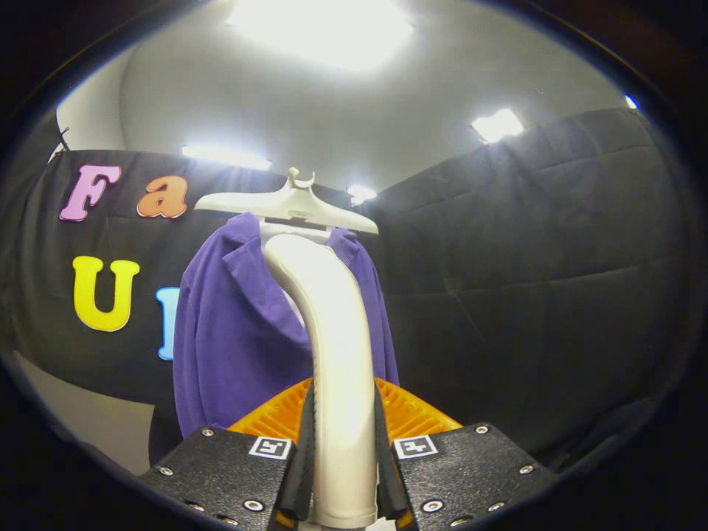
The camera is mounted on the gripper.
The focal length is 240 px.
Q: Work out how far the point at (372, 164) is from the camera's viewpoint. Report lengths in centimetres.
A: 289 centimetres
Q: Please compute the straight-line distance between the point at (376, 243) and the steamer handle at (336, 355). Report lengths in centimetres.
A: 106 centimetres
Q: Out of the steamer handle at (336, 355) and the point at (506, 165), which one is the farther away?
A: the point at (506, 165)
Q: how far between the point at (485, 127) and the point at (506, 165)
Report lengths in centimetres.
A: 192 centimetres
